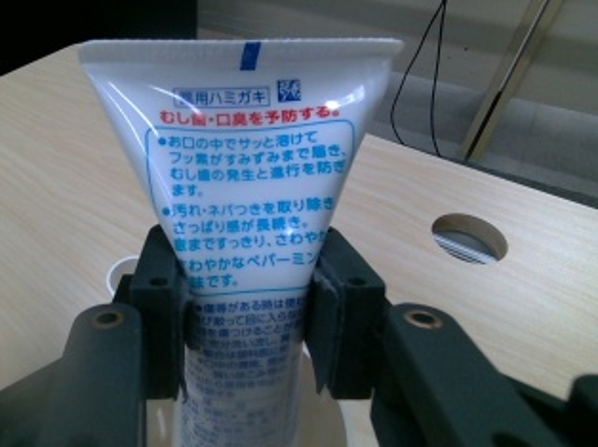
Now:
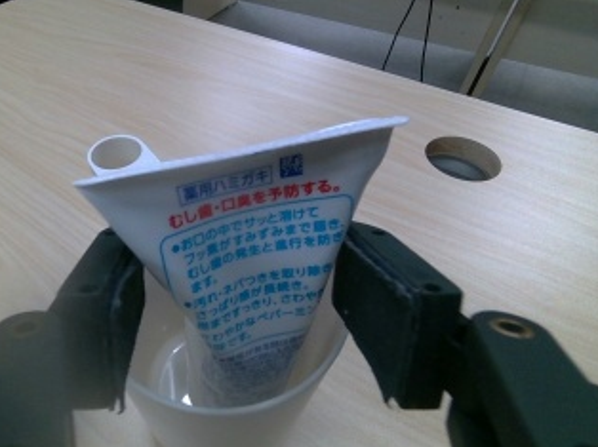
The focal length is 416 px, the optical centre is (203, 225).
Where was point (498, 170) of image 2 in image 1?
[504, 251]
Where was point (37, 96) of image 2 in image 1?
[56, 165]
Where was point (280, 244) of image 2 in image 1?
moved
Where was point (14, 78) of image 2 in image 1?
[34, 146]
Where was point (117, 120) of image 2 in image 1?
[131, 192]
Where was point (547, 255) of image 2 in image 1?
[553, 347]
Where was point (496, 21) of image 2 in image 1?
[505, 61]
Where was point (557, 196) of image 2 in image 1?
[562, 281]
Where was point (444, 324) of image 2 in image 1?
on the gripper
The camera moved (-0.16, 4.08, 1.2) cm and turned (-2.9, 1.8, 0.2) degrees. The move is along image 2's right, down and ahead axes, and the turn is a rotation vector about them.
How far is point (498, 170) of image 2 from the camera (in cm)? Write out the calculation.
In image 1: (504, 251)
Lens distortion: small
With the camera's turn undone = (504, 251) rotated by (2.9, -1.8, -0.2) degrees = (484, 229)
Disparity in y = 229 - 170 = 59 px
Pixels from centre = 229 - 225 = 4 px
Depth = (focal length * move down - pixels from centre * move ahead) / disparity = (416 * 4.08 - 4 * 1.2) / 59 = (1697.28 - 4.8) / 59 = 1692.48 / 59 = 28.7 cm
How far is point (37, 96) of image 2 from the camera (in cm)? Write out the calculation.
In image 1: (56, 165)
Lens distortion: small
With the camera's turn undone = (56, 165) rotated by (2.9, -1.8, -0.2) degrees = (40, 143)
Disparity in y = 143 - 96 = 47 px
Pixels from centre = 143 - 225 = -82 px
Depth = (focal length * move down - pixels from centre * move ahead) / disparity = (416 * 4.08 - (-82) * 1.2) / 47 = (1697.28 - (-98.4)) / 47 = 1795.68 / 47 = 38.2 cm
